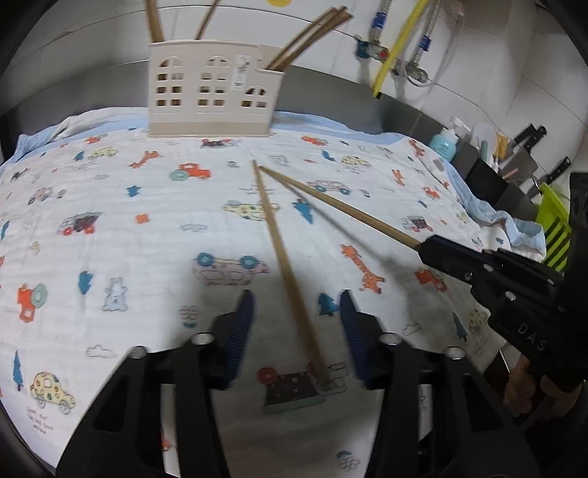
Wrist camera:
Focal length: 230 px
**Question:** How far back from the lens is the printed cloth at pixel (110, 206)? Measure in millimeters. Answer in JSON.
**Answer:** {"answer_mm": 159}

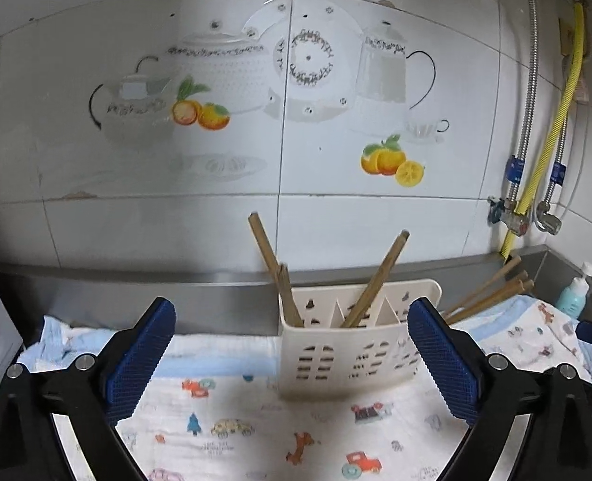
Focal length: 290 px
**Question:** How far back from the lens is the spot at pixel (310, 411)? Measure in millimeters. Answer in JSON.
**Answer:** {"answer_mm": 319}

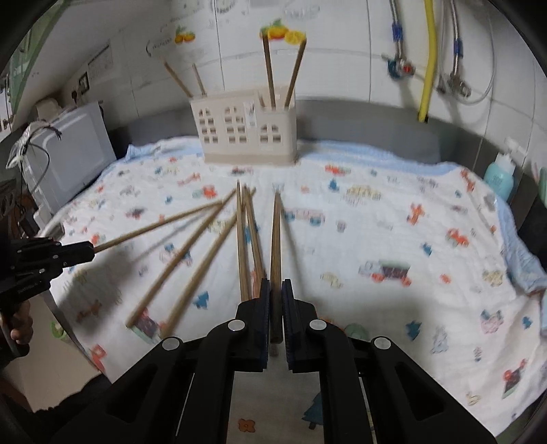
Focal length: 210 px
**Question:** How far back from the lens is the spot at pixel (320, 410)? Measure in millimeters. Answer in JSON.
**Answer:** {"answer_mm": 107}

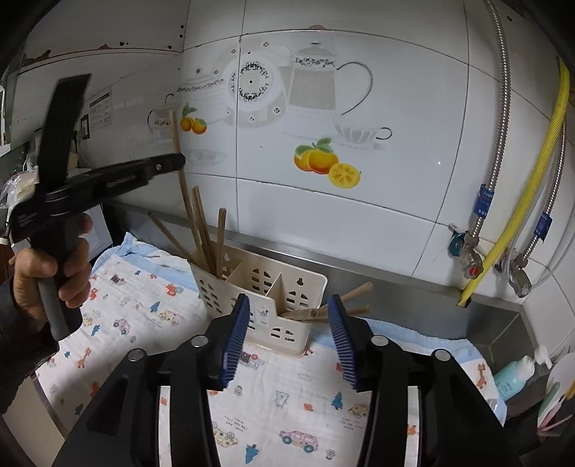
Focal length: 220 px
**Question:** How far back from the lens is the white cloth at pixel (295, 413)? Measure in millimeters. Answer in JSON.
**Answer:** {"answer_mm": 250}

